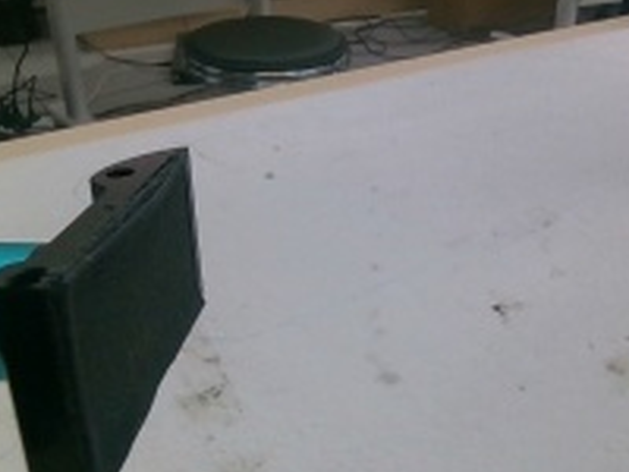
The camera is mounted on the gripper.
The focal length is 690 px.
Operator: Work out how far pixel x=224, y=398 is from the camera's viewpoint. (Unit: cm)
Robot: 24.5 centimetres.
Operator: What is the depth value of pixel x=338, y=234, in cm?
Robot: 33.0 centimetres.
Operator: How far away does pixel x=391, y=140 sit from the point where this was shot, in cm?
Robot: 41.6 centimetres.
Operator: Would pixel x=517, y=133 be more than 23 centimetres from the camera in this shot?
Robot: Yes.
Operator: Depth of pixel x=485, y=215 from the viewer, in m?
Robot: 0.338 metres.
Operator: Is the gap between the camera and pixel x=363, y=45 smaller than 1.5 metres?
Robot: No.
